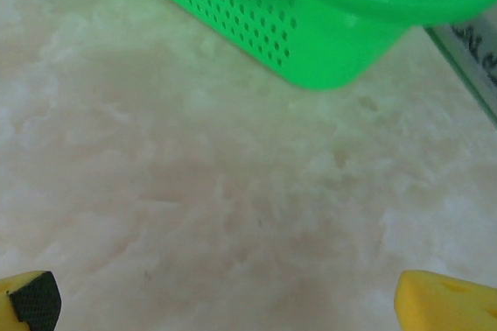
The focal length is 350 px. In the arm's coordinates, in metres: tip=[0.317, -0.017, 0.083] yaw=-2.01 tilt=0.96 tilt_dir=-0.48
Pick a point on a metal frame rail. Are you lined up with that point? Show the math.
Metal frame rail: at (471, 59)
Spot straight below the gripper: (216, 314)
Offset right in the picture ≈ 0.196 m
Offset up in the picture ≈ 0.180 m
Picture right, in the arm's axes = (cos(yaw), sin(yaw)) = (cos(-2.01), sin(-2.01)) = (-0.425, -0.905)
Picture up, in the arm's axes = (-sin(yaw), cos(yaw)) = (0.905, -0.425)
Move = offset right × picture right + offset up × picture up = 0.196 × (-0.425, -0.905) + 0.180 × (0.905, -0.425) = (0.080, -0.254) m
Goal = tip + move = (0.317, -0.017) + (0.080, -0.254) = (0.397, -0.271) m
Length of the move = √(0.080² + (-0.254)²) = 0.266 m
Lined up (within 0.02 m)? 0.266 ≥ 0.02, so no
